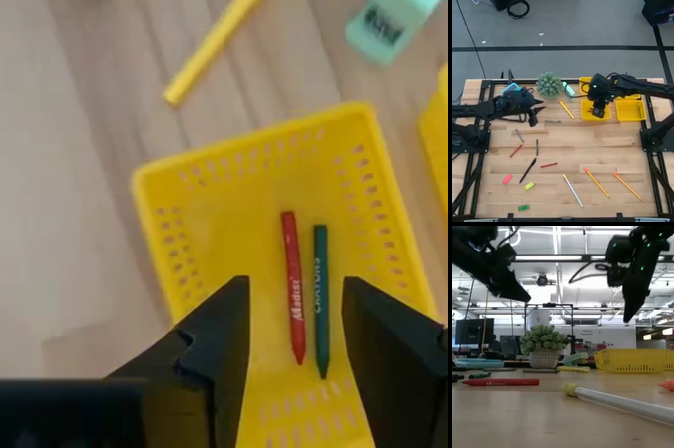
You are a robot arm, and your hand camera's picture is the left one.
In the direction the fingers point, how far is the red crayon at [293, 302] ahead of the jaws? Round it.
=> Approx. 4 in.
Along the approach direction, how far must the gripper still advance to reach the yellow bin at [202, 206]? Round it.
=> 5 in from the fingertips.
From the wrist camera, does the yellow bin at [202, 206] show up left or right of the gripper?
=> From what I can see, left.
